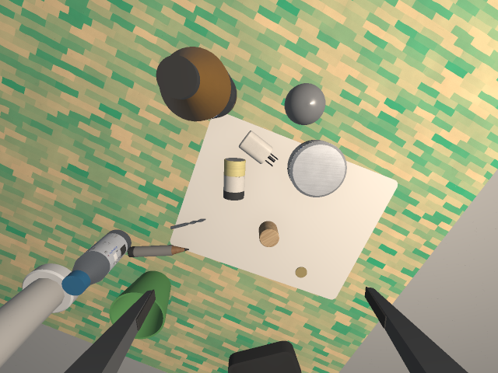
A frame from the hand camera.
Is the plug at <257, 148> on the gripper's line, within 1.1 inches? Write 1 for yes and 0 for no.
0
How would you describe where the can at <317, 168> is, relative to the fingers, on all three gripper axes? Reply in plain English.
Head 3.5 inches to the right, 0.4 inches up and 10.8 inches forward.
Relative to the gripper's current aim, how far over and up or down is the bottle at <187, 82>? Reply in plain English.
2.1 inches to the left and 4.3 inches up should do it.
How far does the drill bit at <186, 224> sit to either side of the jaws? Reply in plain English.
About 4.6 inches to the left, I think.
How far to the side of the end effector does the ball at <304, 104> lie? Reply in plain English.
For the ball at <304, 104>: 2.5 inches to the right.
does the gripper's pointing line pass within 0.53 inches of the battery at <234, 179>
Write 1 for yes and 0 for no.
0
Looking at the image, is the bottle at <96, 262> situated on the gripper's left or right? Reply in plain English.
The bottle at <96, 262>? left.
